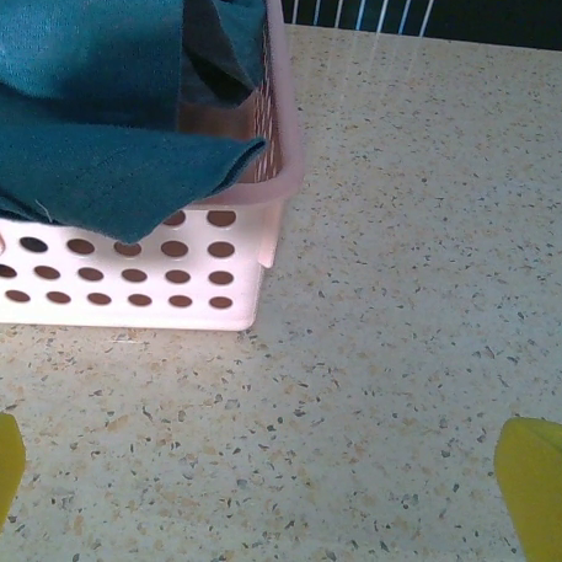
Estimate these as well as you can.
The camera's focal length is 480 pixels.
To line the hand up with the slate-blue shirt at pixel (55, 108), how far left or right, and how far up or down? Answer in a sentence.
Go 5.3 centimetres left and 5.3 centimetres up.
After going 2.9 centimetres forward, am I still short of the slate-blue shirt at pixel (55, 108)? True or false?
True
